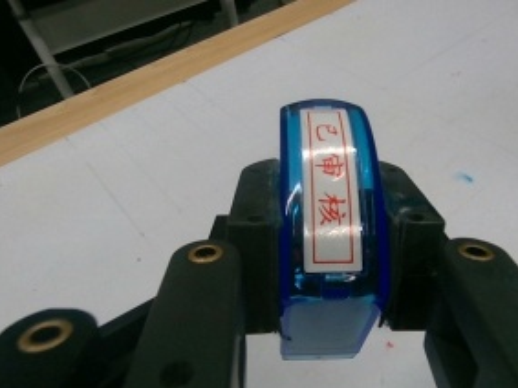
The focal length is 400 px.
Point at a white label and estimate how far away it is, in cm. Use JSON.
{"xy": [332, 205], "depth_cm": 8.8}
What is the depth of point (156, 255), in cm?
25.6
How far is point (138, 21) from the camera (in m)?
1.499
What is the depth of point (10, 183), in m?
0.312
